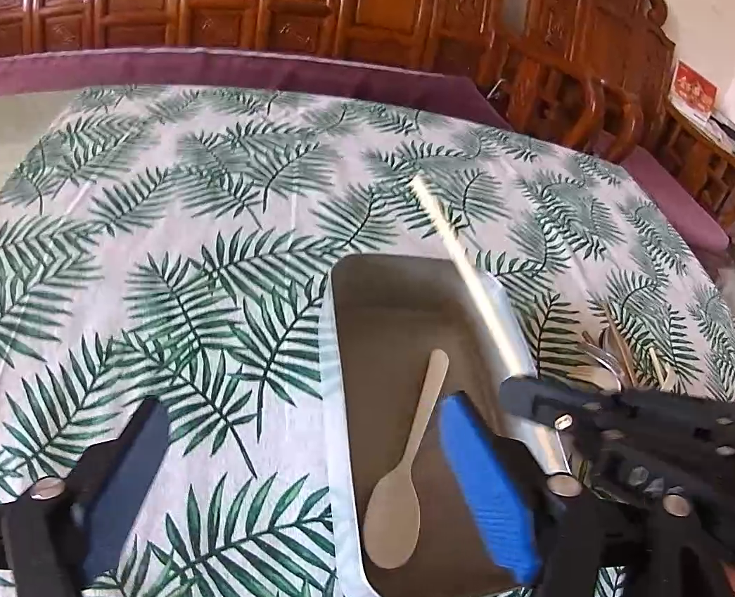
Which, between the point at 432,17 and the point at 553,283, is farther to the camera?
the point at 432,17

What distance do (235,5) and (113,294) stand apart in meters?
1.053

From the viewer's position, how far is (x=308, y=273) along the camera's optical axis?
329 mm

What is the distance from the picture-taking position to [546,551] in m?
0.068

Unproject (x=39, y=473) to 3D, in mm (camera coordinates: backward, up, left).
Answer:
(-173, -100, 175)

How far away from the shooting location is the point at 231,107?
0.496 metres

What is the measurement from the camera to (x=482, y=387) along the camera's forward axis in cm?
29.0

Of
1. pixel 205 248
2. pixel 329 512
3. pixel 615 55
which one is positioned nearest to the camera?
pixel 329 512

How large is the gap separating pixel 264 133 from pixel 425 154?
7.80 inches

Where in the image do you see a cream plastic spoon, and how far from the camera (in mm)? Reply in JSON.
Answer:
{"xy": [403, 477], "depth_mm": 231}

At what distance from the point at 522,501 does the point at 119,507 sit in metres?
0.086

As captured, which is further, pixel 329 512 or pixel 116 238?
pixel 116 238

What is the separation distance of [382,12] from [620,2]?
884 mm

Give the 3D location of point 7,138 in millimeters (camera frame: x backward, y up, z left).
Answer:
(-364, 198, 432)

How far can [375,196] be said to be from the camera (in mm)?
424

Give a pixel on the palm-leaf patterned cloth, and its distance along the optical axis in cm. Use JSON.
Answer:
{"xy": [181, 259], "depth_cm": 30.7}

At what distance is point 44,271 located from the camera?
0.262 metres

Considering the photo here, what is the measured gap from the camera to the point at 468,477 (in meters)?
0.107

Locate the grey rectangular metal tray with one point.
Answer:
[341,371]

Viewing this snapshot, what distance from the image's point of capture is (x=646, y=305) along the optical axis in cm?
42.6
